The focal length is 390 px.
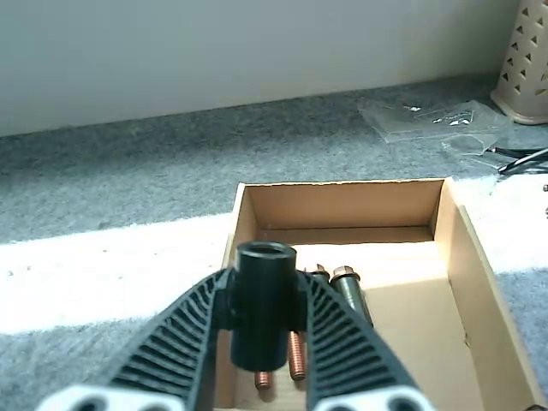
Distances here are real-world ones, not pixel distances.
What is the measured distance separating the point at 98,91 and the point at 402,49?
0.346 m

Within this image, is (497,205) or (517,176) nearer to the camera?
(497,205)

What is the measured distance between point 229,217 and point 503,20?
0.380 m

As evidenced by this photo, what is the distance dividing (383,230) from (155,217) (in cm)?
19.4

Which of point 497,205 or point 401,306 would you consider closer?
point 401,306

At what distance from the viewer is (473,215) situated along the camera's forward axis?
0.314 meters

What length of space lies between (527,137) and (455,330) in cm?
24.0

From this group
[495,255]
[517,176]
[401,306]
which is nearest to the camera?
[401,306]

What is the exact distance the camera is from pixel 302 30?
0.416 metres

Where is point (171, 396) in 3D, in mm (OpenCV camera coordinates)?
(-22, 37, 74)

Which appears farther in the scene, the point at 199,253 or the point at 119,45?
the point at 119,45

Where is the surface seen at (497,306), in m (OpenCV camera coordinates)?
(0.110, 0.052, 0.200)

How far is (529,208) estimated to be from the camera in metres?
0.315

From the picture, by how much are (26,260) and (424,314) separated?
30.5cm

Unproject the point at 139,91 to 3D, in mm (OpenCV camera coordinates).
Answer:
(-164, -130, 441)

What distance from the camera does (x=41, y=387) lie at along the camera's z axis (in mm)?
236

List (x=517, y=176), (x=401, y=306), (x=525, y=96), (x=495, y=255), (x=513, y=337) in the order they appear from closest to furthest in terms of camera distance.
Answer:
(x=513, y=337) < (x=401, y=306) < (x=495, y=255) < (x=517, y=176) < (x=525, y=96)

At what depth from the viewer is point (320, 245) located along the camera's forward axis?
0.983 feet

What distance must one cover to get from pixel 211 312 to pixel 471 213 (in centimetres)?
27.4

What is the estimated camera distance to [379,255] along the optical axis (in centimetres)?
28.9

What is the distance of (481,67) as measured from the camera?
474mm

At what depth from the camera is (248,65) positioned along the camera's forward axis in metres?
0.436

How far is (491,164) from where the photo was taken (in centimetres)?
35.4
